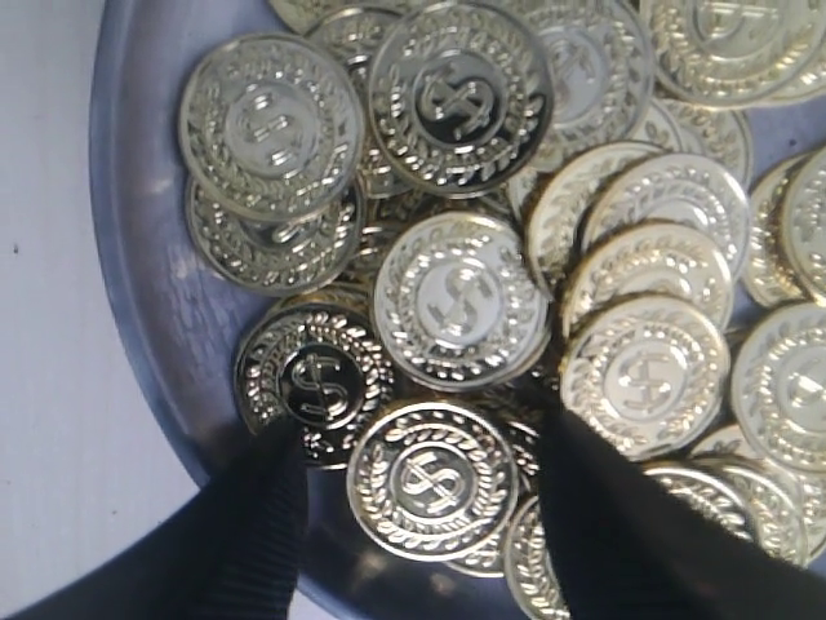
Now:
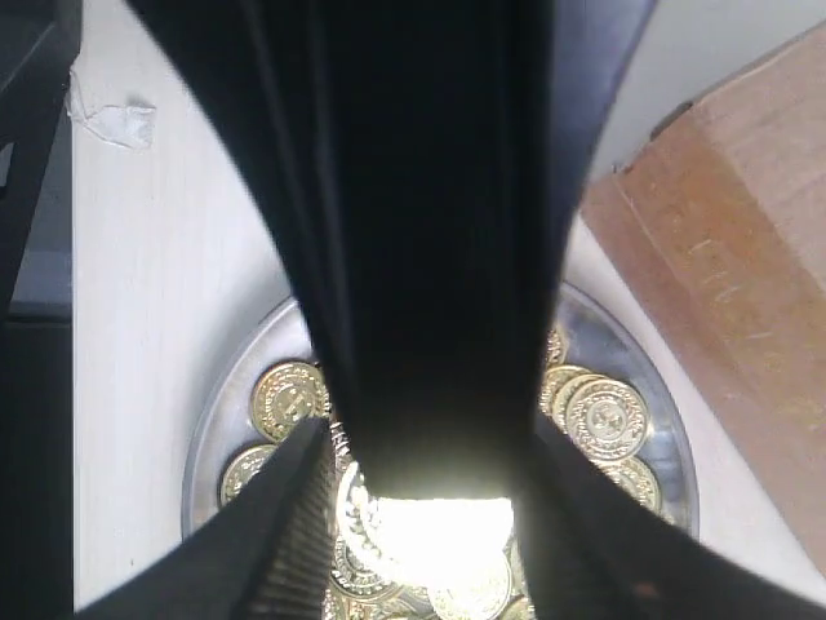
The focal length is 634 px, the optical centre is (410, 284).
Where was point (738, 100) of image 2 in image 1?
out of view
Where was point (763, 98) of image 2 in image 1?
out of view
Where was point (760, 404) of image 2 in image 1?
out of view
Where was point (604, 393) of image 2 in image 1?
out of view
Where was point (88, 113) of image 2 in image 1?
out of view
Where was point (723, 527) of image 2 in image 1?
out of view
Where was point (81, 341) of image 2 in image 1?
out of view
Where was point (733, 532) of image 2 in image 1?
out of view
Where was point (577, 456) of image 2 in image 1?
on the gripper
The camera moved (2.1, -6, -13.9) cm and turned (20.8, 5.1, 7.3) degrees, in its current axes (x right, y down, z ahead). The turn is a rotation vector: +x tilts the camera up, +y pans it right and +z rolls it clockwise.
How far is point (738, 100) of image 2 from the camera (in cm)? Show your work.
In image 1: out of view, so can't triangulate
Depth ≈ 19.1 cm
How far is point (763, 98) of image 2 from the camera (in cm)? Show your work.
In image 1: out of view, so can't triangulate
Depth ≈ 19.1 cm
